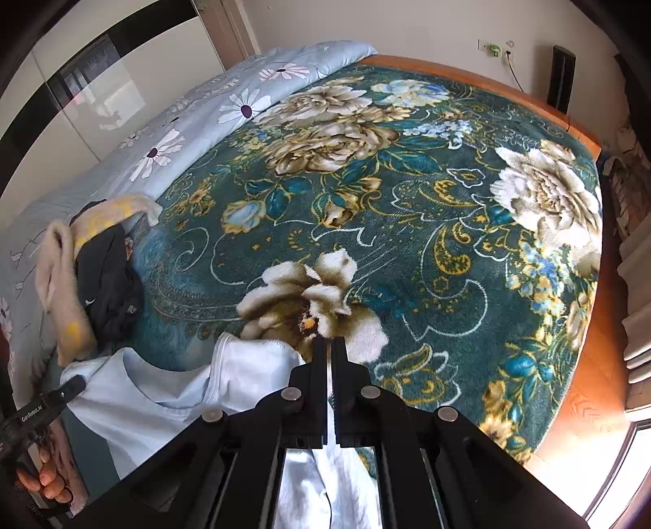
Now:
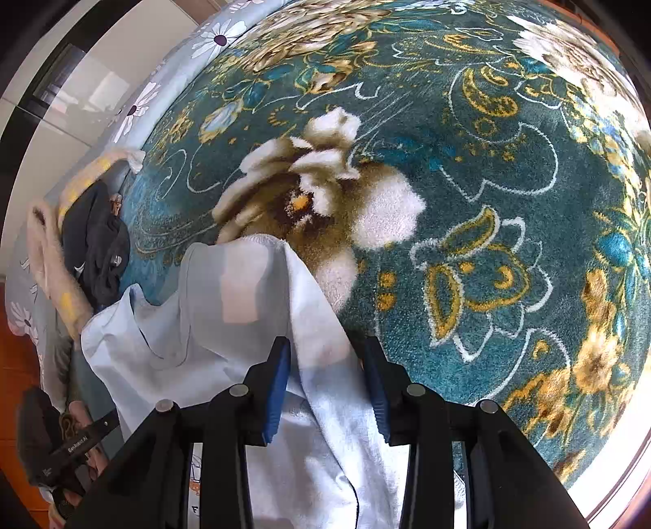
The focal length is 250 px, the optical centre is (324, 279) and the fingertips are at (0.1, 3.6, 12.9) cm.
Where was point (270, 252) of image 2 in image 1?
[291, 358]
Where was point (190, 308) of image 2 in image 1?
[222, 380]
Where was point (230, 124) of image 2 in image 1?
[253, 227]
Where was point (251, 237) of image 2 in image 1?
[277, 343]
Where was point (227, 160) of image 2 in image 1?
[250, 264]
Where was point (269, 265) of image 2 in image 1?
[287, 366]
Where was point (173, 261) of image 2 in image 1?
[196, 334]
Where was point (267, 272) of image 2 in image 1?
[286, 370]
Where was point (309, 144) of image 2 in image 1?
[318, 276]
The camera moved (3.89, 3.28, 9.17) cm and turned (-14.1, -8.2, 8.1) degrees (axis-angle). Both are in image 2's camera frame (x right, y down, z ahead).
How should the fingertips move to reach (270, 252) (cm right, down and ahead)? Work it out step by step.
In image 1: (291, 358)
Lens distortion: small
Corrected for the turn = (291, 358) rotated by (14.1, 8.2, -8.1) degrees = (334, 295)
Shift in x = 334 - 270 = 64 px
Pixels from centre = 334 - 324 = 10 px
Depth = (focal length * move right - pixels from centre * move ahead) / shift = (250 * 3.89 - 10 * 9.17) / 64 = (972.5 - 91.7) / 64 = 880.8 / 64 = 13.8 cm
Right of the camera = (x - centre x) * depth / focal length = (270 - 324) * 13.8 / 250 = -3.0 cm
Down from the camera = (y - centre y) * depth / focal length = (252 - 279) * 13.8 / 250 = -1.5 cm
Offset = (right, down, depth) - fingertips = (-3.0, -1.5, 13.8) - (0.1, 3.6, 12.9) = (-3.1, -5.1, 0.9) cm
If I closed now, would that point be between the fingertips? no
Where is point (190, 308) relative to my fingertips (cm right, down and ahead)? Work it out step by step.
In image 1: (222, 380)
Lens distortion: large, but it mostly cancels out here
Corrected for the turn = (222, 380) rotated by (14.1, 8.2, -8.1) degrees = (276, 320)
Shift in x = 276 - 190 = 86 px
Pixels from centre = 276 - 324 = -48 px
Depth = (focal length * move right - pixels from centre * move ahead) / shift = (250 * 3.89 - (-48) * 9.17) / 86 = (972.5 - (-440.16)) / 86 = 1412.66 / 86 = 16.4 cm
Right of the camera: about -9.9 cm
Down from the camera: about 2.1 cm
Offset = (right, down, depth) - fingertips = (-9.9, 2.1, 16.4) - (0.1, 3.6, 12.9) = (-10.0, -1.5, 3.5) cm
If I closed now, would that point be between the fingertips? no
